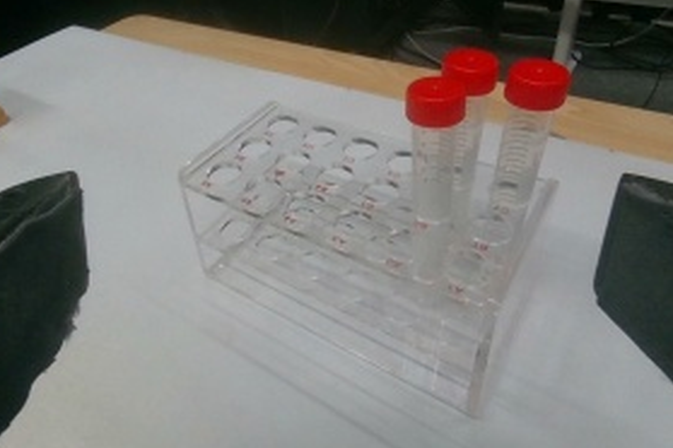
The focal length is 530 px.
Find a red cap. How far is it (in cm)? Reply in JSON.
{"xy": [435, 97], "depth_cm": 18.0}
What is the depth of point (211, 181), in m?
0.259
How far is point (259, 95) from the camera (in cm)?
45.8
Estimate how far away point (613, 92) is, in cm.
152.1
